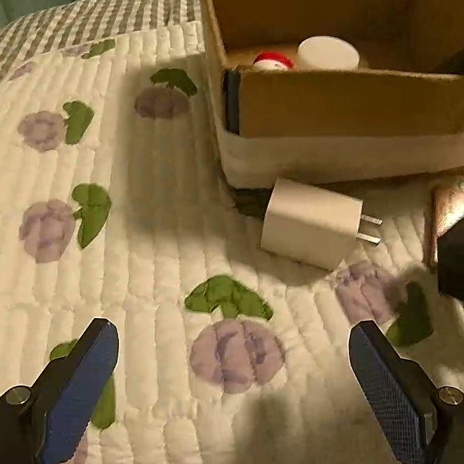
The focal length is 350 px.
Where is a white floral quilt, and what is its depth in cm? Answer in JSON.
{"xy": [142, 274], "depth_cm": 19.2}
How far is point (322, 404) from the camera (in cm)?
14.7
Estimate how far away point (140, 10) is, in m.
0.384
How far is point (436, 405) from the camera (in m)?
0.069
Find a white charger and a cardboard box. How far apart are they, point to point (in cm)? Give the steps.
White charger: pixel (312, 227), depth ≈ 18.2 cm
Cardboard box: pixel (365, 114), depth ≈ 16.5 cm
Difference in the image plane ≈ 6.4 cm
Depth difference = 18.2 - 16.5 = 1.7 cm
Total distance = √(difference in the image plane² + depth difference²) = √(6.4² + 1.7²) = 6.6 cm
